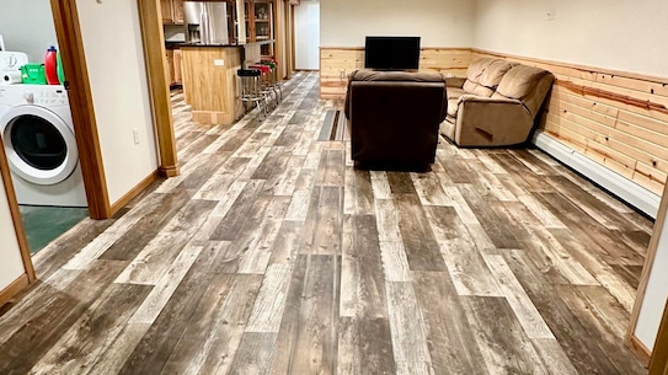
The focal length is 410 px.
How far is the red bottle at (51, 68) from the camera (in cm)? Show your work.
Opposite edges: (49, 46), (52, 85)
Physical span ≈ 29.3 cm
Span in pixels = √((52 − 49)² + (85 − 46)²) = 39 px
Distance = focal length × physical span / span in pixels = 410 × 29.3 / 39 = 308.0 cm
